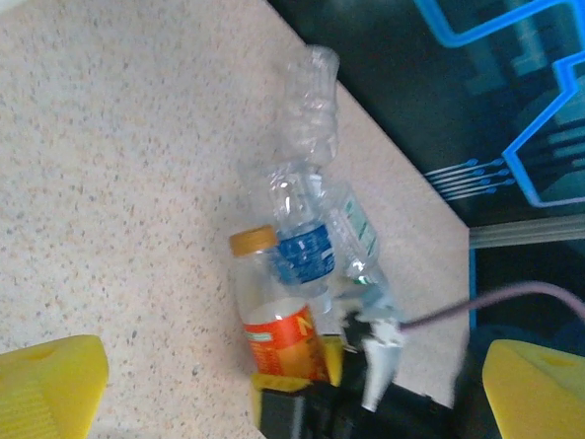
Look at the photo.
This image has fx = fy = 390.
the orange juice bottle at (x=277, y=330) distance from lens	30.2 cm
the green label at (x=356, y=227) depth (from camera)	42.5 cm
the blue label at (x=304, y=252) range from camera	35.6 cm
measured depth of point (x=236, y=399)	34.5 cm
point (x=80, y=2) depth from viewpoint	29.1 cm
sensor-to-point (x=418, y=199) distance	71.2 cm
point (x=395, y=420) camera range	26.8 cm
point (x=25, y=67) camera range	25.7 cm
